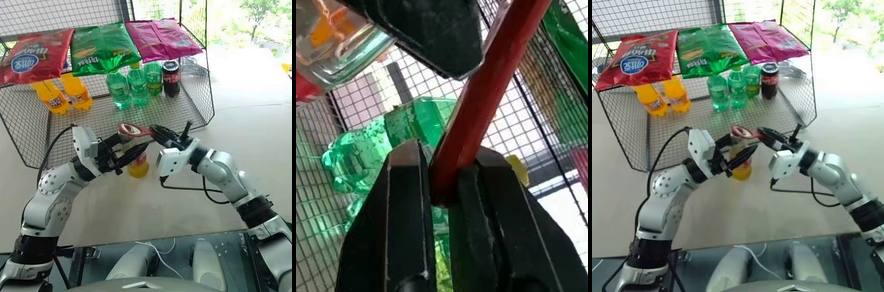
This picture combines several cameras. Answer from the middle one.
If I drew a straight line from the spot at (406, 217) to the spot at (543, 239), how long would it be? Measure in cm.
2.4 cm.
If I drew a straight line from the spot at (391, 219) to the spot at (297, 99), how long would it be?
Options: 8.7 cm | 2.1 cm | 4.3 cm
4.3 cm
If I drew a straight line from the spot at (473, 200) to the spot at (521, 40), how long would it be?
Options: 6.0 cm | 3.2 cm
3.2 cm
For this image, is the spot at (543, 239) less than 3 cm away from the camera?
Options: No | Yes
No
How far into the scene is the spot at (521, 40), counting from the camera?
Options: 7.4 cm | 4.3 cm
7.4 cm
